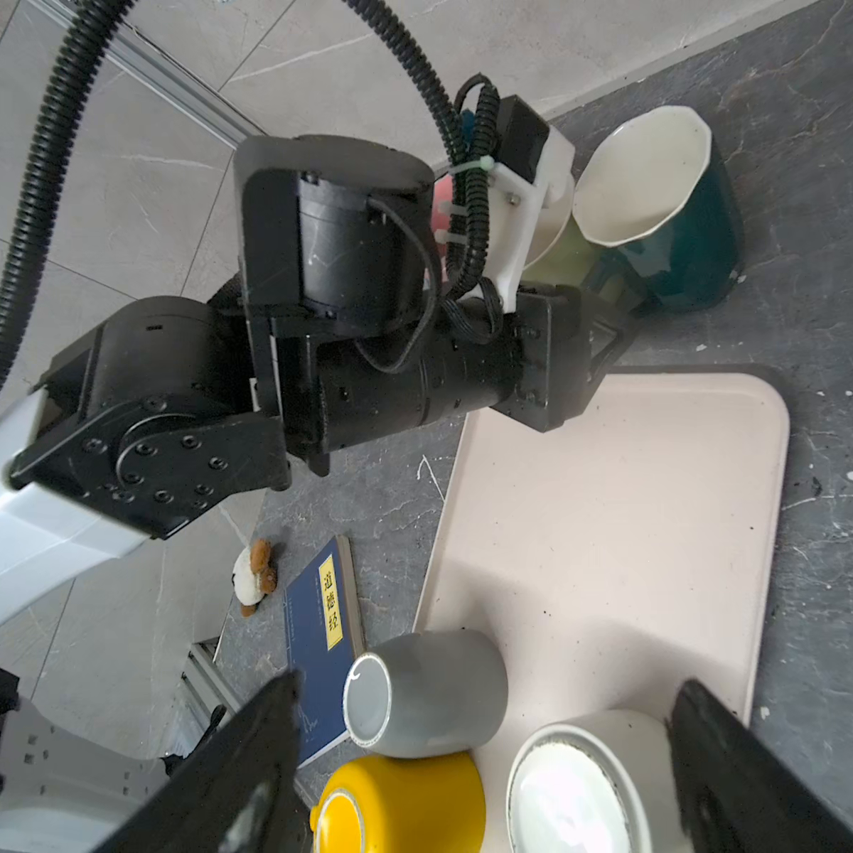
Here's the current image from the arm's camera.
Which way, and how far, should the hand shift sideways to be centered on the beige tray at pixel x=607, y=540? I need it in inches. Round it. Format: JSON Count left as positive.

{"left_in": -3}

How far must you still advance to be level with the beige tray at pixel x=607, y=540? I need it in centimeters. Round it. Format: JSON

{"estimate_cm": 21}

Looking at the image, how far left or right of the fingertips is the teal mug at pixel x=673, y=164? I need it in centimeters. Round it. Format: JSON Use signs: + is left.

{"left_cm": -11}

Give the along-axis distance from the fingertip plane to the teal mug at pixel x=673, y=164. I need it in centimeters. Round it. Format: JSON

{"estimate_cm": 27}

